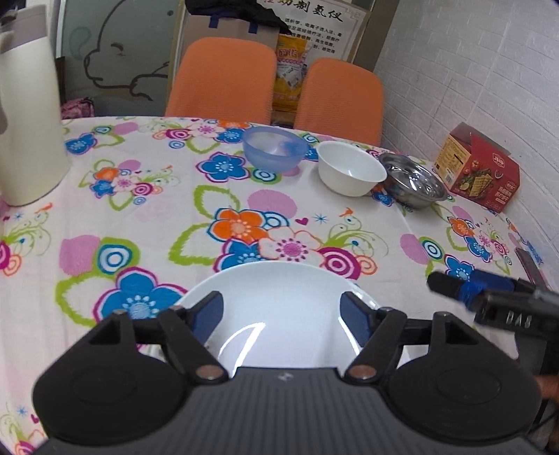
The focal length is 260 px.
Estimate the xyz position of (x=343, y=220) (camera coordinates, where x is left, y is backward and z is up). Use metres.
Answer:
(-0.074, -0.349, 0.016)

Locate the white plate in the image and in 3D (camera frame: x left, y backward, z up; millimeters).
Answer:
[276, 315], at (10, -203, -67)

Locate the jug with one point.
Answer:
(28, 119)

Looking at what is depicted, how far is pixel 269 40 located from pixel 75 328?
1.236m

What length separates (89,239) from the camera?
0.220m

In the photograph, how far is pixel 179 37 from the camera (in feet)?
3.029

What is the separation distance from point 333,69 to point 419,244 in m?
0.818

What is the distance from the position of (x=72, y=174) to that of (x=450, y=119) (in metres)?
1.106

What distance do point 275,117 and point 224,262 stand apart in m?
1.080

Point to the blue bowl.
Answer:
(274, 149)

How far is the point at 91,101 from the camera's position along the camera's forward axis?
1.003m

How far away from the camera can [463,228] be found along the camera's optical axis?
0.440 m

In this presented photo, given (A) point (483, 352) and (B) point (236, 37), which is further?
(B) point (236, 37)

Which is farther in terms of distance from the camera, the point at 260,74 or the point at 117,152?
the point at 260,74

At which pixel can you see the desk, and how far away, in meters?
(157, 224), 0.263 meters

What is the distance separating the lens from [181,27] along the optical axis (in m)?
0.889

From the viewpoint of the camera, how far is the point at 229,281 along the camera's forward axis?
0.630 feet

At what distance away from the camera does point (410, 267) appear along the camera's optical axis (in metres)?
0.315

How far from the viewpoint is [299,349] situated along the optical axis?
19.3 centimetres

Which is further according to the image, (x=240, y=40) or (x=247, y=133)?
(x=240, y=40)

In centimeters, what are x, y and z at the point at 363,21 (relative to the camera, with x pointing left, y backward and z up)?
(-40.9, -101.9, 114.4)
